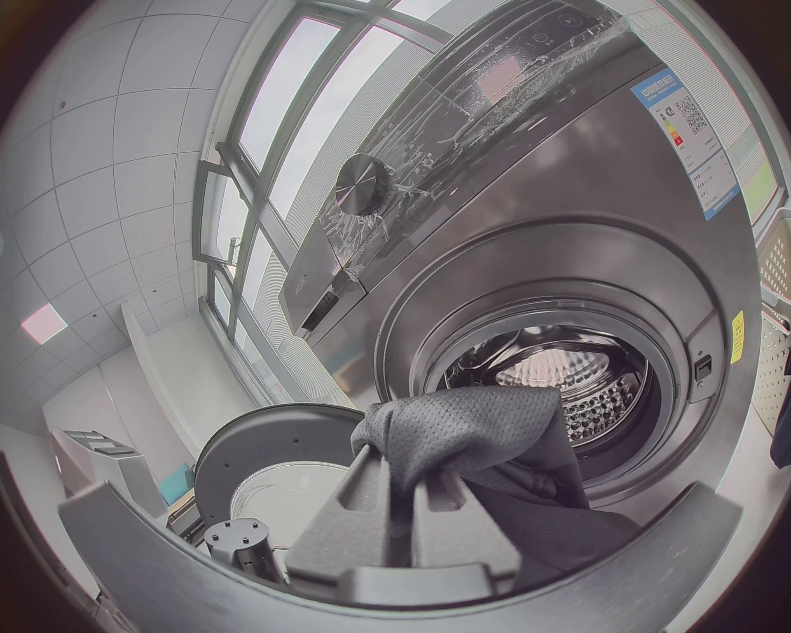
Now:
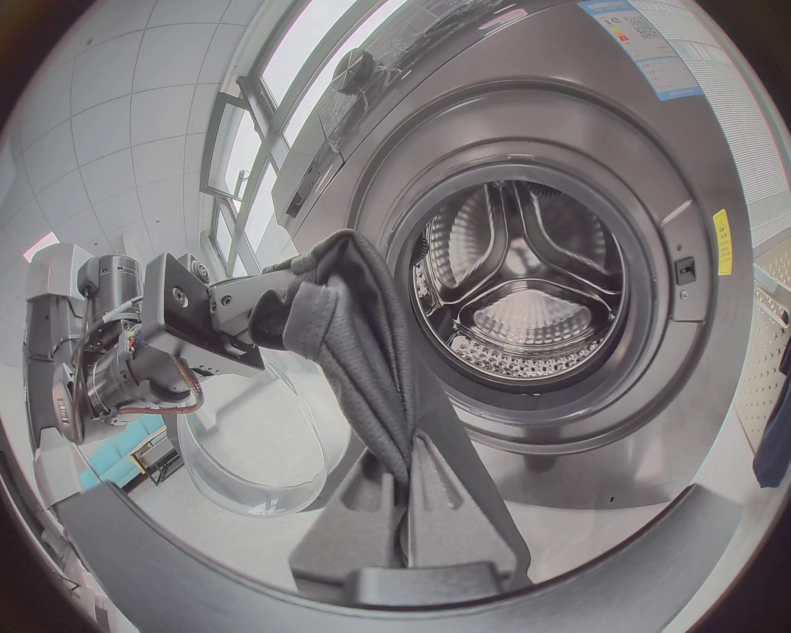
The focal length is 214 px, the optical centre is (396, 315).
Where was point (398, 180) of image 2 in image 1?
[431, 317]
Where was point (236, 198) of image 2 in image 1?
[230, 263]
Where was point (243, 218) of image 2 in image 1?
[239, 283]
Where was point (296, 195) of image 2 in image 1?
[313, 313]
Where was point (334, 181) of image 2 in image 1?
[356, 310]
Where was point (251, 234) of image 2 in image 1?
[249, 298]
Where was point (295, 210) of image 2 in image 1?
[312, 324]
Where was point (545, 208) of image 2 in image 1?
hidden
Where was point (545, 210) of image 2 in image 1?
hidden
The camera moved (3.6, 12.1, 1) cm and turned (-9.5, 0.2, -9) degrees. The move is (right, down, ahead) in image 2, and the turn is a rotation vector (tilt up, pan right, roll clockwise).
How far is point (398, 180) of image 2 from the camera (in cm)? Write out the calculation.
Match in image 1: (431, 317)
Lens distortion: too large to triangulate
Estimated depth ≈ 21.5 cm
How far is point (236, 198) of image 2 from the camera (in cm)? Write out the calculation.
Match in image 1: (230, 263)
Lens distortion: too large to triangulate
Estimated depth ≈ 193.5 cm
